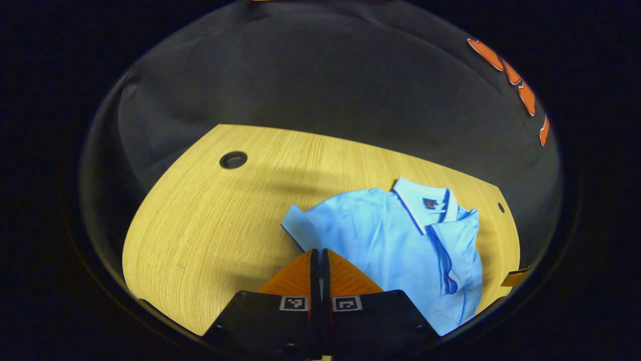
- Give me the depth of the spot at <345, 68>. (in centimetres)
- 20.2 centimetres
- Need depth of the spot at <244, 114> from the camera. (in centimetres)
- 30.2 centimetres
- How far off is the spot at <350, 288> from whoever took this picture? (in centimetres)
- 7.6 centimetres
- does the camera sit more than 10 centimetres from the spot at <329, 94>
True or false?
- True
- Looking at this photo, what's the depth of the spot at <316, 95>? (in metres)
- 0.259 metres
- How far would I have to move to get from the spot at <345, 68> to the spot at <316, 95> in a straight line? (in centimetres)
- 8.4 centimetres
